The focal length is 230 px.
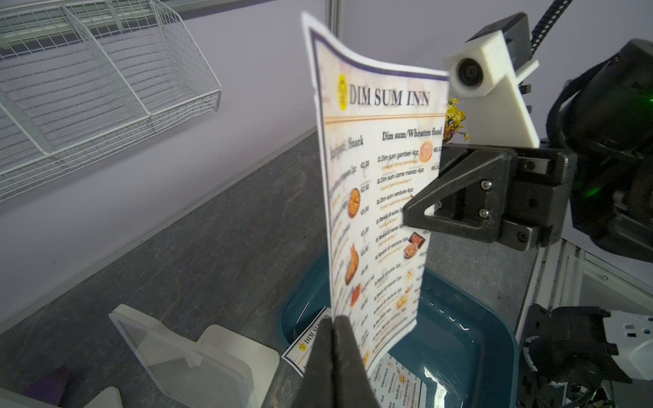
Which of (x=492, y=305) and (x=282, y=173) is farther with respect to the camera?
(x=282, y=173)

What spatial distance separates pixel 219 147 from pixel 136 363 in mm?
455

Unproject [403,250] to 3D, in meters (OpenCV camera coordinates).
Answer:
(0.054, 0.033, 0.167)

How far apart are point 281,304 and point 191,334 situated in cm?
16.5

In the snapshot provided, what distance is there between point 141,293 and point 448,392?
59.8cm

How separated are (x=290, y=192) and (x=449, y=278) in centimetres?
44.3

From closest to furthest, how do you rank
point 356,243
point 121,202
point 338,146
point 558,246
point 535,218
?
point 338,146, point 356,243, point 535,218, point 121,202, point 558,246

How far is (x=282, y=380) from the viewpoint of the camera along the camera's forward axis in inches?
15.19

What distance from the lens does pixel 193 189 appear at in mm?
603

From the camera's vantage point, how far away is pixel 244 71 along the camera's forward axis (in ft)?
1.876

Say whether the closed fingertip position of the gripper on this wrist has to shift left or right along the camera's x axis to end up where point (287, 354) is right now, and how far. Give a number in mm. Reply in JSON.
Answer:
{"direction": "left", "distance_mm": 60}

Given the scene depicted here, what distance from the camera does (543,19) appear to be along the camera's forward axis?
16.1cm

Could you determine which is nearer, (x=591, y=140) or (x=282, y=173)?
(x=591, y=140)

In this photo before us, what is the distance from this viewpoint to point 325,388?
0.198 ft

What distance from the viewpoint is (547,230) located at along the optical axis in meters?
0.152

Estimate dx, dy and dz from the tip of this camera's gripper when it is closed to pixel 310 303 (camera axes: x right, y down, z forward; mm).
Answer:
(-37, 140, 360)

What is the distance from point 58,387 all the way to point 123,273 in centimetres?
17.9

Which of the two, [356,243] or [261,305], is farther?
[261,305]

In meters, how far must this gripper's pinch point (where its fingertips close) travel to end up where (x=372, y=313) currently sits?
0.074

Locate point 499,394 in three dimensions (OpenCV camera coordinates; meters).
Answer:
(0.254, 0.271, 0.341)

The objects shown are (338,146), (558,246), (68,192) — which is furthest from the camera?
(558,246)

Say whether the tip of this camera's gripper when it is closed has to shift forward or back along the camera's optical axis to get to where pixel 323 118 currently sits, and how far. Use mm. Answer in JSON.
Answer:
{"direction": "back", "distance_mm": 18}

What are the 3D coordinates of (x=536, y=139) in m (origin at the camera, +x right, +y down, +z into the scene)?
(0.141, -0.039, 0.155)

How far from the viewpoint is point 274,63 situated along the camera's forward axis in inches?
24.68

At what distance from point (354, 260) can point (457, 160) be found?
0.373ft

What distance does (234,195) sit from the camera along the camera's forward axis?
633mm

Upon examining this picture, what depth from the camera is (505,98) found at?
14.7cm
